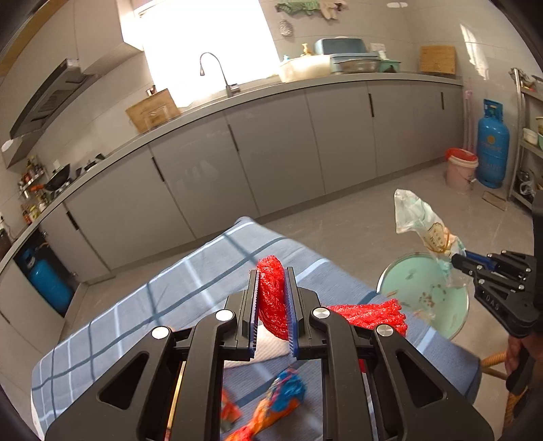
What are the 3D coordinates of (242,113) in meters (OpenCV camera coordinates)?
(-0.129, -0.537, 0.923)

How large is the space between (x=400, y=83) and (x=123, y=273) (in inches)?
93.43

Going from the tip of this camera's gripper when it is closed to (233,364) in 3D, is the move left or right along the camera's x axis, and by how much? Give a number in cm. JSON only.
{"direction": "left", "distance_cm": 4.4}

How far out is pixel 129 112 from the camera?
3.516 ft

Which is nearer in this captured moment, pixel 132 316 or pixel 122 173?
pixel 132 316

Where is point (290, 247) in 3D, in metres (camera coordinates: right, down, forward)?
(0.039, 0.045, 0.377)

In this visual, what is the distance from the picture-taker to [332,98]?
3.104 feet

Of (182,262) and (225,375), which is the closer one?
(225,375)

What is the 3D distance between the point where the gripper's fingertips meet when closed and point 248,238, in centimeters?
30.4

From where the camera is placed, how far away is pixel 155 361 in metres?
0.046

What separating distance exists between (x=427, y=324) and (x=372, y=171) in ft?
4.105

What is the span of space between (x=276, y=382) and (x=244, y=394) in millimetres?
49

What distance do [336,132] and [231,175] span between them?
2.064ft

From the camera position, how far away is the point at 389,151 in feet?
3.870

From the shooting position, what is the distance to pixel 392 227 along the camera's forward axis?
98.7cm

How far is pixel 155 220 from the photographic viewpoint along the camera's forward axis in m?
1.125

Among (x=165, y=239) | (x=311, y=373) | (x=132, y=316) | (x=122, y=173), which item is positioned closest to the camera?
(x=311, y=373)

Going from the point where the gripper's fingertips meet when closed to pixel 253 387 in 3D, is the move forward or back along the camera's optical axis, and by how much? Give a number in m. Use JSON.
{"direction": "forward", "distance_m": 0.064}

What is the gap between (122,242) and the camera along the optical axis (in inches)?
45.26

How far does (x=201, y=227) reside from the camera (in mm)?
1218

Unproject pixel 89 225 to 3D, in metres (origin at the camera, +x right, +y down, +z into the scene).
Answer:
(-1.200, 0.015, 1.025)

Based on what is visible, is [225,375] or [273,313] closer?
[273,313]

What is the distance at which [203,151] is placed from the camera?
3.233ft

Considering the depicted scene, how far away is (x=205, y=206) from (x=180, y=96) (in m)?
0.884

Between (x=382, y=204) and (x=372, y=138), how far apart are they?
0.415 meters

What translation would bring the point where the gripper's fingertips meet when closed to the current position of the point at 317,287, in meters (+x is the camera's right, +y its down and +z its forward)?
(0.072, 0.060, 0.162)

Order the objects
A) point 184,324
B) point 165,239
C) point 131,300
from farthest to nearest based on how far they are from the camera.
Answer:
point 165,239 → point 131,300 → point 184,324
